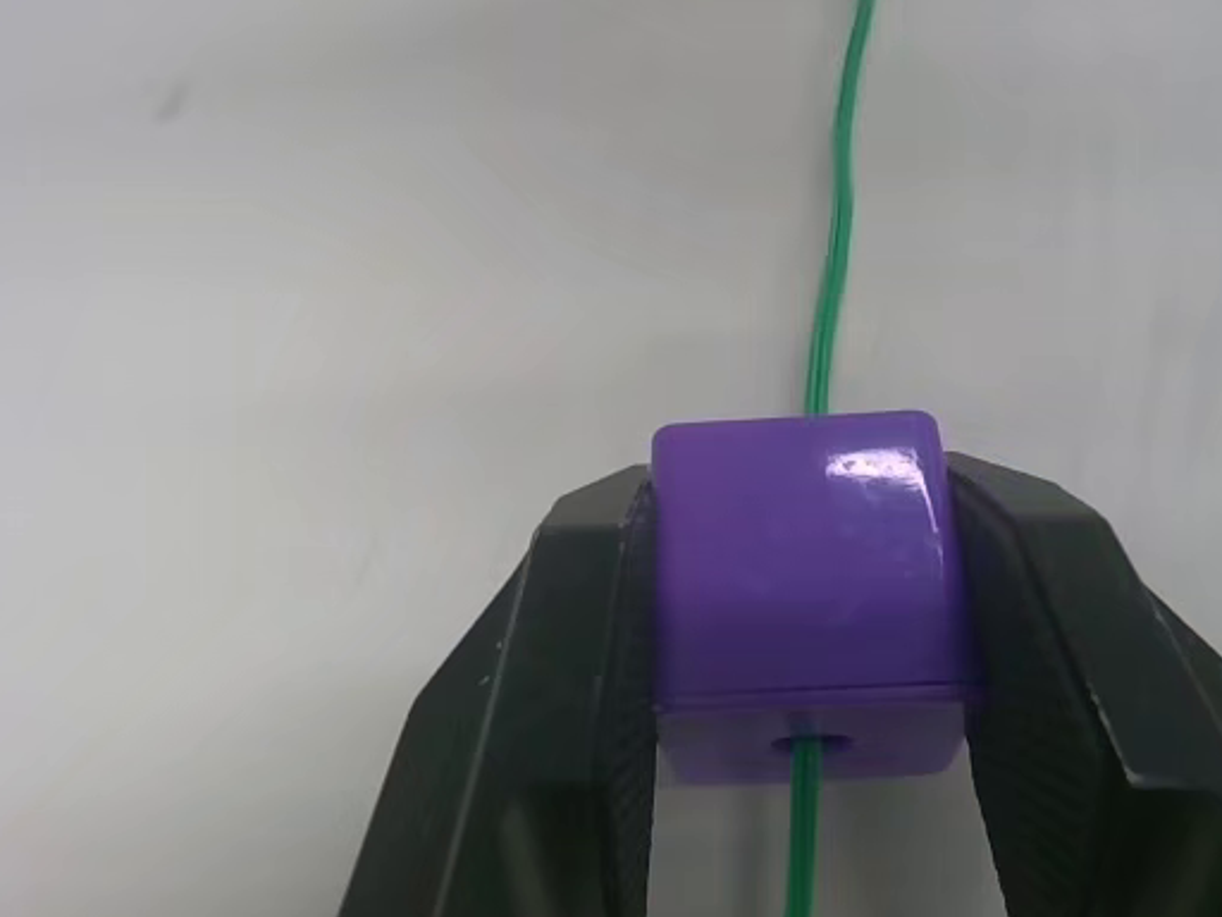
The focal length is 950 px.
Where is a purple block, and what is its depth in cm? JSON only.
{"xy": [812, 610], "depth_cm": 8.0}
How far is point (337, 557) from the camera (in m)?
0.13
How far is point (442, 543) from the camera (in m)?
0.12
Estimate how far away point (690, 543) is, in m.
0.08
